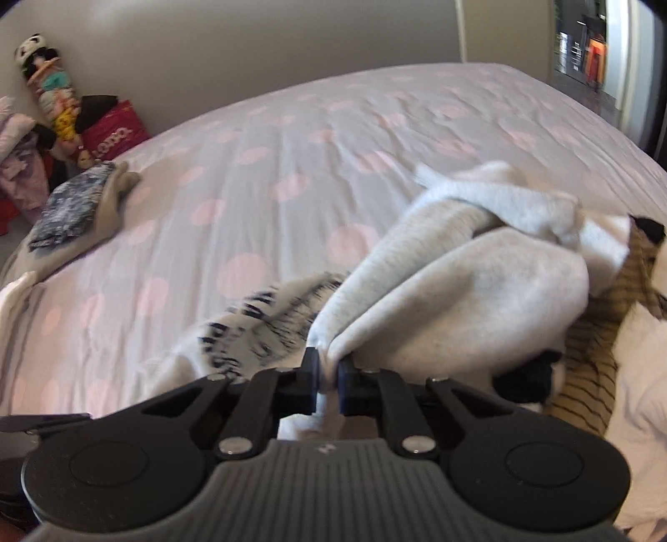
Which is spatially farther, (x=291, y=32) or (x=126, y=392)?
(x=291, y=32)

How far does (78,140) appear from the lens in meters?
1.34

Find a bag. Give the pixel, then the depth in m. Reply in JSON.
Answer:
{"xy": [115, 129], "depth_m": 1.338}

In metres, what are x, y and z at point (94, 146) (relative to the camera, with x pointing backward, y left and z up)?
(-1.340, 1.393, 0.799)

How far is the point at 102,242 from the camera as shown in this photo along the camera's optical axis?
1.781 ft

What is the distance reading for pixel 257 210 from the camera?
476 millimetres

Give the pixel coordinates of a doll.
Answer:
[46, 83]

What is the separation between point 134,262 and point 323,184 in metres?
0.35

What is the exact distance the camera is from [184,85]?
1426mm

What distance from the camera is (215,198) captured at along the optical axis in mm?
531

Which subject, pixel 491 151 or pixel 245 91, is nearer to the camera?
pixel 491 151

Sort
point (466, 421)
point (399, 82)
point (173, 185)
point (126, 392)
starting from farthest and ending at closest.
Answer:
point (399, 82)
point (173, 185)
point (126, 392)
point (466, 421)

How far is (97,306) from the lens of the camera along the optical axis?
0.42 meters

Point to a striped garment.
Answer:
(600, 334)

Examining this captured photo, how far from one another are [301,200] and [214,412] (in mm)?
426

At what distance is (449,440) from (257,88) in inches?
75.13

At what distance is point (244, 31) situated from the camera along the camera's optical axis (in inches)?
49.76

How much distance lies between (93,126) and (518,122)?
199.5cm

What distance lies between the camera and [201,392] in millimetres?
81

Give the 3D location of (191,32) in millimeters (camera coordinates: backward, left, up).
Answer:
(-1200, 763, 1387)
